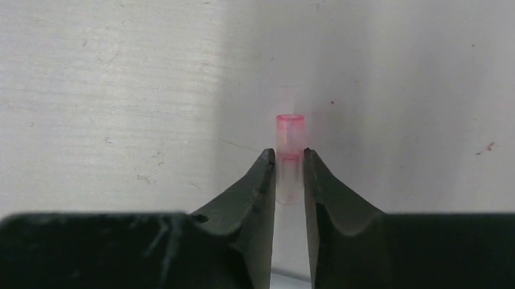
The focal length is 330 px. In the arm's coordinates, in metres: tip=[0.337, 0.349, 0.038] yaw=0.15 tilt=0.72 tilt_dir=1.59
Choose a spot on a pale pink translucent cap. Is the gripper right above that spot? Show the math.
Pale pink translucent cap: pixel (291, 136)
Going straight down, the gripper lands at: (287, 147)
Offset right in the picture ≈ 0.003 m
Offset up in the picture ≈ 0.005 m
Picture right, in the arm's axes = (cos(yaw), sin(yaw)) = (cos(0.15), sin(0.15)) = (0.989, 0.149)
Picture up, in the arm's axes = (-sin(yaw), cos(yaw)) = (-0.149, 0.989)
Move = offset right × picture right + offset up × picture up = 0.003 × (0.989, 0.149) + 0.005 × (-0.149, 0.989) = (0.002, 0.005) m
New position = tip + move = (0.337, 0.349) + (0.002, 0.005) = (0.339, 0.354) m
Distance to move = √(0.002² + 0.005²) = 0.005 m
Lined up (within 0.02 m)? 0.005 < 0.02, so yes
